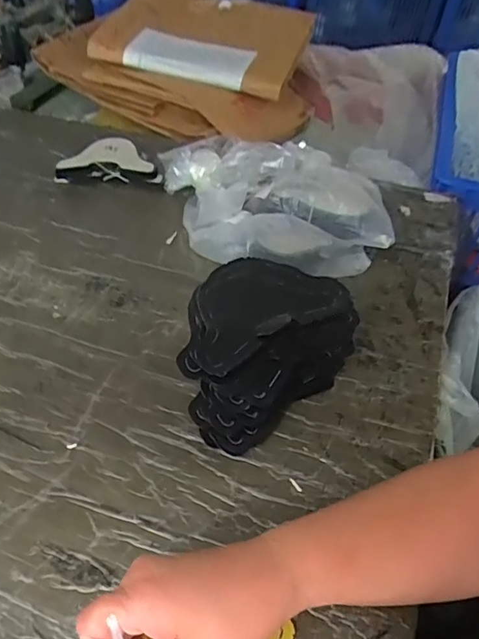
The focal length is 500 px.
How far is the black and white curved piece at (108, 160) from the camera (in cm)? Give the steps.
Endpoints: (55, 173), (162, 175)
True size ~ 15.6 cm
Size in the image = sqrt((162 - 55)**2 + (175 - 173)**2) = 107 px
Distance from the camera = focal length * true size / size in the image = 500 * 15.6 / 107 = 72.9 cm
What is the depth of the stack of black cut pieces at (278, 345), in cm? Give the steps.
Endpoints: (241, 258), (241, 456)
True size ~ 18.1 cm
Size in the image = 456 - 258 = 198 px
Distance from the camera = focal length * true size / size in the image = 500 * 18.1 / 198 = 45.7 cm
